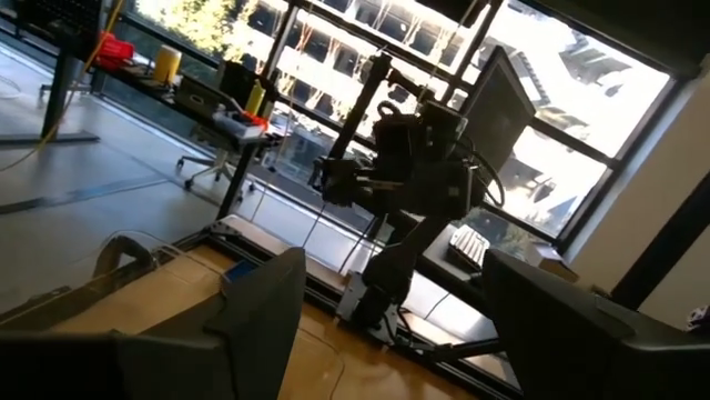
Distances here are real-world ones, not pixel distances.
Straight-line distance, the spot at column 550, row 103 to the spot at column 340, row 226: 220cm.
The spot at column 584, row 295 appears at a camera distance of 7cm.
The spot at column 530, row 41 lies at roughly 312cm from the camera.
As far as I can tell, the spot at column 43, row 160 is 236cm from the camera.
